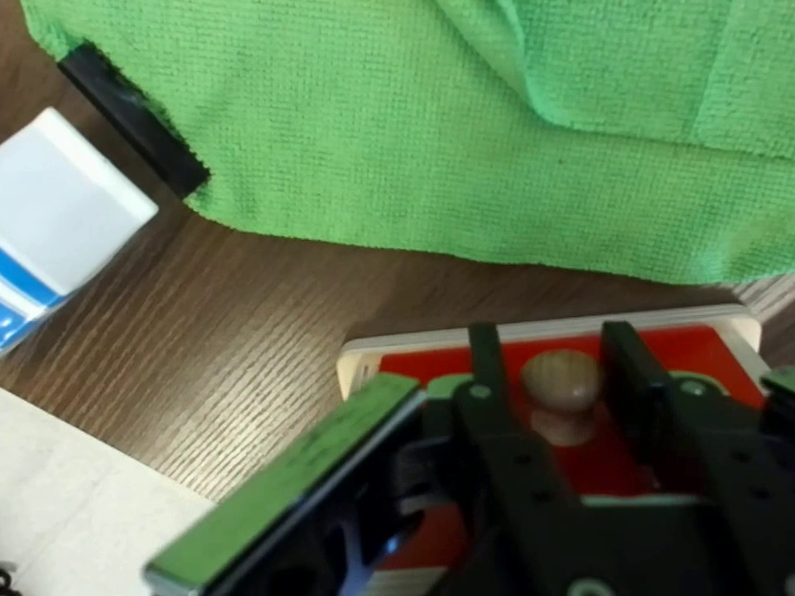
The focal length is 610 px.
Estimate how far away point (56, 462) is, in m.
1.20
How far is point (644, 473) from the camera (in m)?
0.14
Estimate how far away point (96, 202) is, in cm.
17.2
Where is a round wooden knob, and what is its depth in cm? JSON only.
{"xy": [562, 371], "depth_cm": 16.0}
